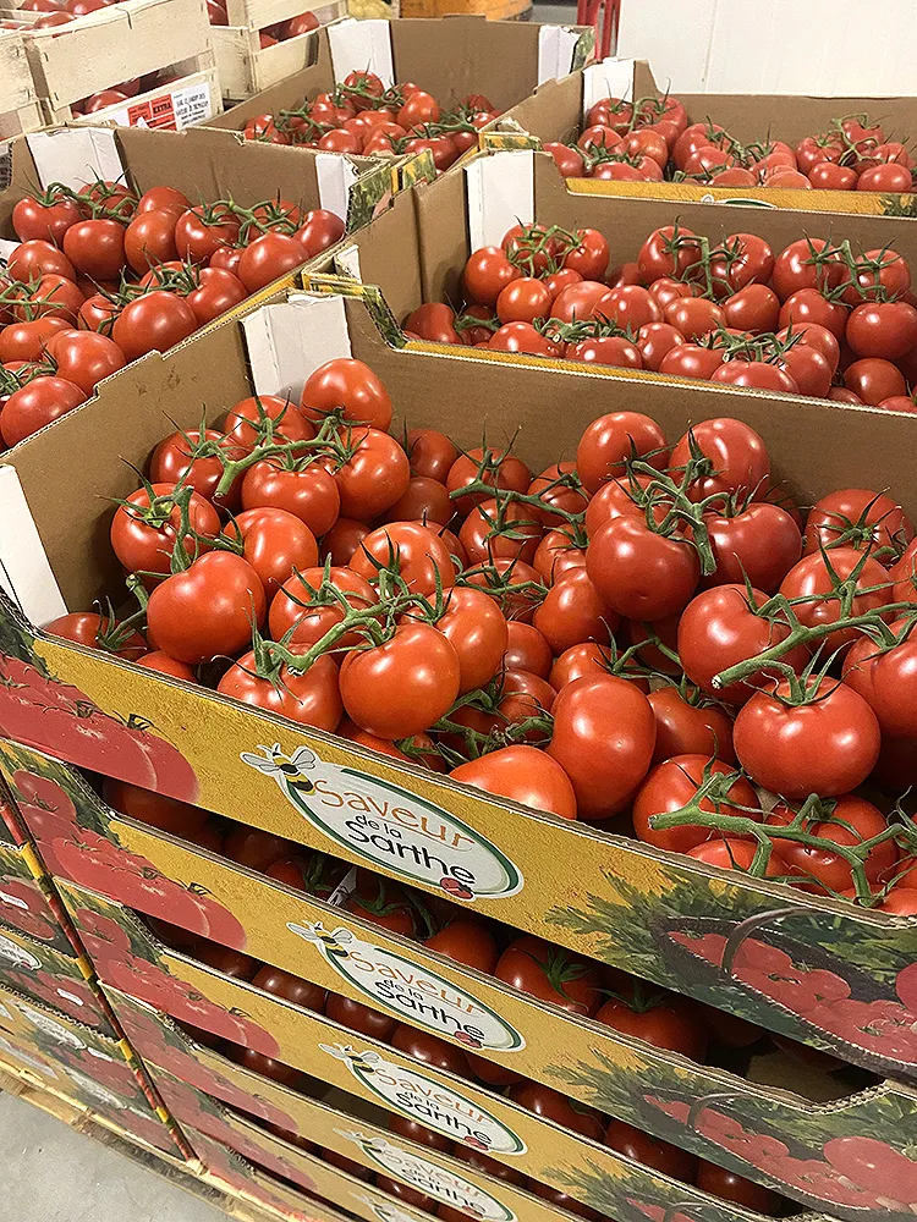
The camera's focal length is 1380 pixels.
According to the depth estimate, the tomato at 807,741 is 68 cm from the camera.
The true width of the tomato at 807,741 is 7 cm.
